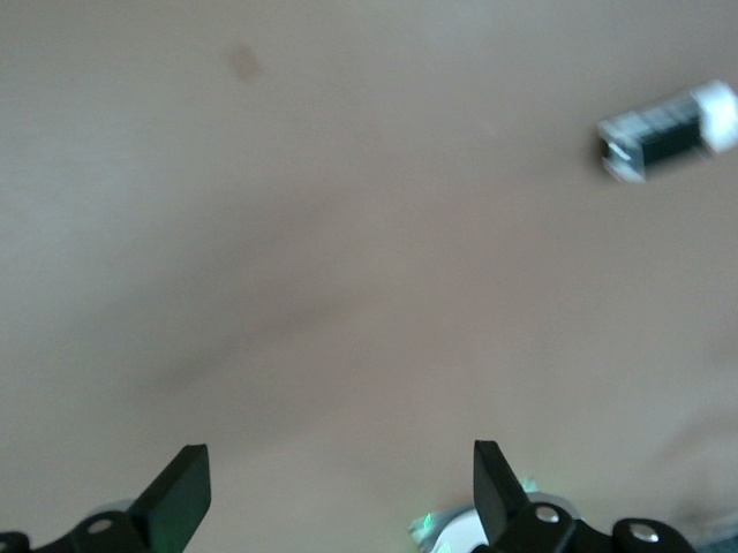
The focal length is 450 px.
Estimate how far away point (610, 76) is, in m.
0.434
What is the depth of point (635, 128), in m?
0.448
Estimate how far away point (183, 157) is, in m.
0.432
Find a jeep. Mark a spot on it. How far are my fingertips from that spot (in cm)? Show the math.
Where the fingertips would meet: at (344, 450), depth ≈ 16.4 cm
Jeep: at (669, 130), depth ≈ 44.2 cm
Forward = object depth - fingertip depth = 44.2 - 16.4 = 27.8 cm
Right of the fingertips ≈ 30.7 cm
Down from the fingertips ≈ -21.3 cm
Total distance = sqrt(forward^2 + right^2 + down^2) = sqrt(27.8^2 + 30.7^2 + (-21.3)^2) = 46.6 cm
